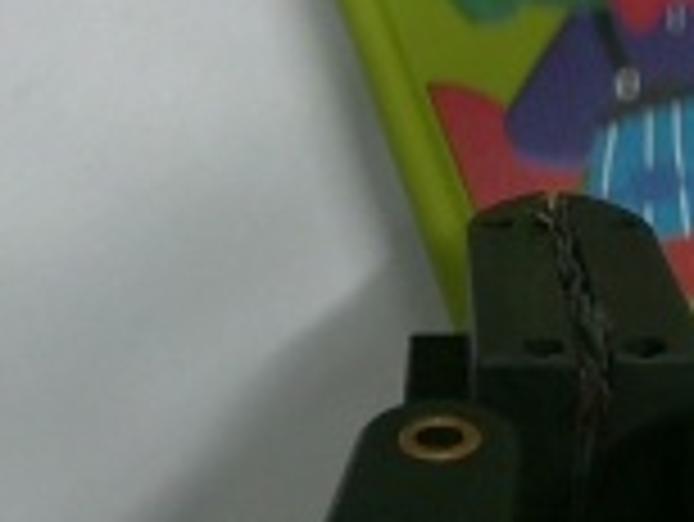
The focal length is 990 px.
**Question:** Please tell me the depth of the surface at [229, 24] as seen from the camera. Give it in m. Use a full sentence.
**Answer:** The surface at [229, 24] is at a depth of 0.143 m.

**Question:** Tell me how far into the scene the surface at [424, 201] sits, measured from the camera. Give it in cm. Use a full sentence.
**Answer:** The range from the camera to the surface at [424, 201] is 11.7 cm.

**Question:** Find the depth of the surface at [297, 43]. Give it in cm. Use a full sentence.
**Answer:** The estimated depth of the surface at [297, 43] from the camera is 14.1 cm.

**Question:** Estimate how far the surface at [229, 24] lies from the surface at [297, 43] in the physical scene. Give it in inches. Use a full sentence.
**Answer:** distance from the surface at [297, 43] to the surface at [229, 24] is roughly 0.4 in

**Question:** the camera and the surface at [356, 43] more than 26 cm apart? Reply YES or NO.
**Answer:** NO

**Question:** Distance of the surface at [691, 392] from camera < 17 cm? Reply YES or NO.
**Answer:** YES

